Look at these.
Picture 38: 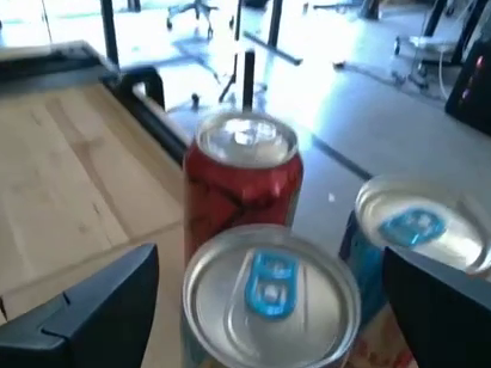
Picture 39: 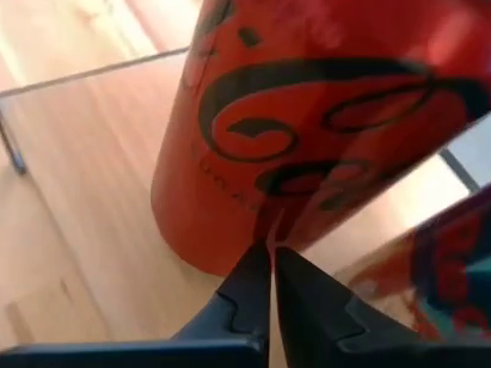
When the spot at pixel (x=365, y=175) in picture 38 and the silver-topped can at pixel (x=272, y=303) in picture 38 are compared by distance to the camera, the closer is the silver-topped can at pixel (x=272, y=303) in picture 38.
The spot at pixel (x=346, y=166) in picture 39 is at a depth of 0.09 m.
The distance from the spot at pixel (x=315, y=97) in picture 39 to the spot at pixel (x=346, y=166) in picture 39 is 0.02 m.
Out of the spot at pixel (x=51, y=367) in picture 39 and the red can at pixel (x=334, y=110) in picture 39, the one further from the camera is the red can at pixel (x=334, y=110) in picture 39.
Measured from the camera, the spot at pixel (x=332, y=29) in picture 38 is 3.93 m away.
